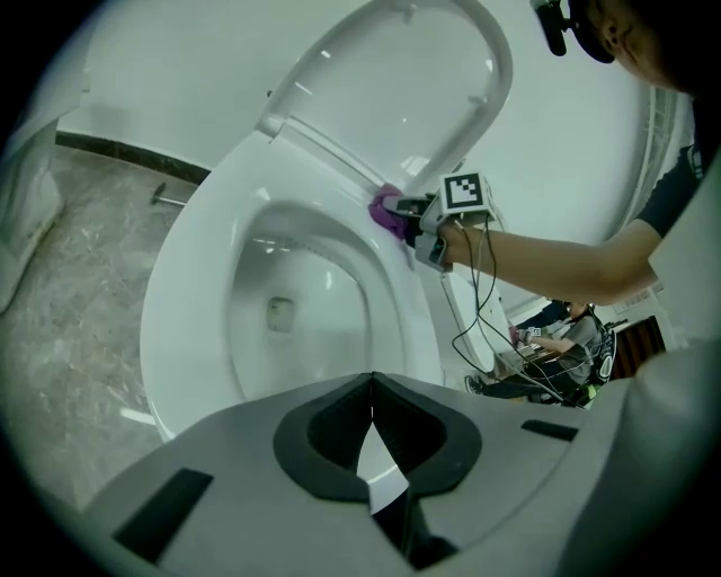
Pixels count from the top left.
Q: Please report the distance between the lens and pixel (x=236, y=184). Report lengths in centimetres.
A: 15.2 centimetres.
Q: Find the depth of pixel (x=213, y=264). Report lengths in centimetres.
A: 11.2 centimetres.
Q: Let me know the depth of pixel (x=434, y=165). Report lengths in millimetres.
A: 366 millimetres.
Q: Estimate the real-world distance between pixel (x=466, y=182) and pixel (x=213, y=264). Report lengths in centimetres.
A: 31.1 centimetres.
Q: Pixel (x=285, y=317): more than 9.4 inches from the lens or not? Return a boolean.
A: True
